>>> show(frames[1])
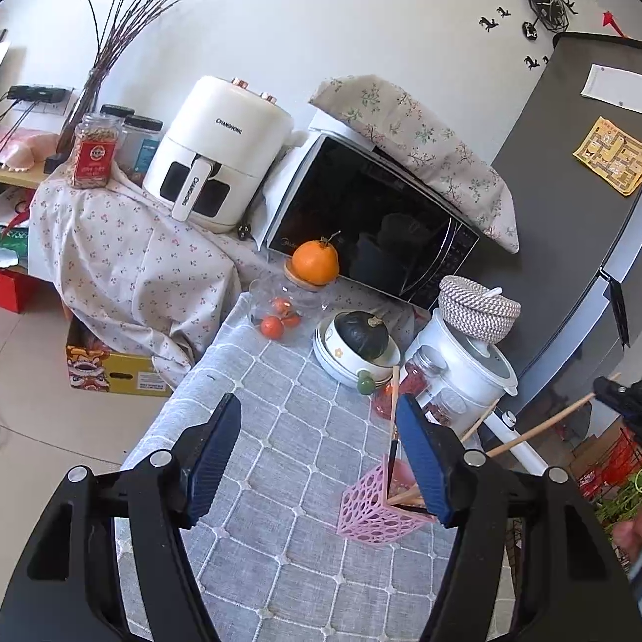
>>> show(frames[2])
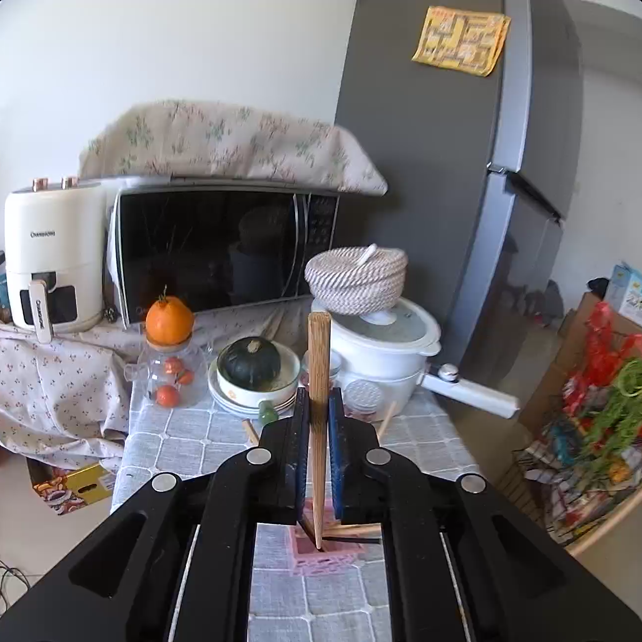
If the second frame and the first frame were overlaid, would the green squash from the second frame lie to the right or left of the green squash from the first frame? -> Left.
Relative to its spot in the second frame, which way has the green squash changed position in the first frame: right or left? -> Right.
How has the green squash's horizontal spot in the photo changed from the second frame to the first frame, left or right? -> Right.
